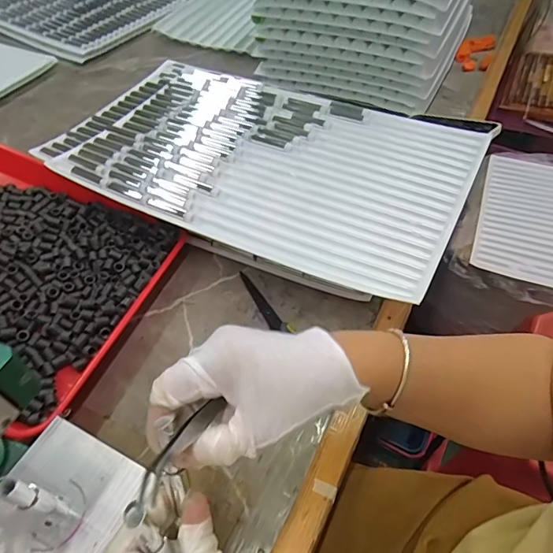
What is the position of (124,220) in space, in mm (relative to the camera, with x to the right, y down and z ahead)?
(-198, -73, 577)

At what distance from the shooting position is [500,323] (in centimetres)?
88.4

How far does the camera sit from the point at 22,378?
0.208 metres

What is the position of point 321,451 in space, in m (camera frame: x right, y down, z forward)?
(0.040, 0.156, 0.394)

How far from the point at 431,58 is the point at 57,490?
2.399 ft

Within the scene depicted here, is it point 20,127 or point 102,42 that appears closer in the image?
point 20,127

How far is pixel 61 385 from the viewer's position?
460mm

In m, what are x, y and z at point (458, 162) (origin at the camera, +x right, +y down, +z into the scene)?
(0.231, -0.145, 0.565)

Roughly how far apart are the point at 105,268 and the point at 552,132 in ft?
3.860

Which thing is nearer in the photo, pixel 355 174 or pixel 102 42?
pixel 355 174

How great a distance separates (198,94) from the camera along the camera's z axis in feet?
2.242

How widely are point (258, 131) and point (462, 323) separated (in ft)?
2.181

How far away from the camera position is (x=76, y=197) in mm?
585

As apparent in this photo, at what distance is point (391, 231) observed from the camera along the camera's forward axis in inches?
19.41

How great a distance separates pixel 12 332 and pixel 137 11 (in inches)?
35.15

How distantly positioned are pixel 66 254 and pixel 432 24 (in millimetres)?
592

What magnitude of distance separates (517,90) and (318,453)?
4.183 ft

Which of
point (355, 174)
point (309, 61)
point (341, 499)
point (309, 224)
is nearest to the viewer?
point (341, 499)

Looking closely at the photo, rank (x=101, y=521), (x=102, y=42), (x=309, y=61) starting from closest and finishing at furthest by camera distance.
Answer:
(x=101, y=521) → (x=309, y=61) → (x=102, y=42)

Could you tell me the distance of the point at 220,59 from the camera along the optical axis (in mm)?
944

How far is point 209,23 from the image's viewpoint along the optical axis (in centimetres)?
97.7

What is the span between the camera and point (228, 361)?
0.830 feet
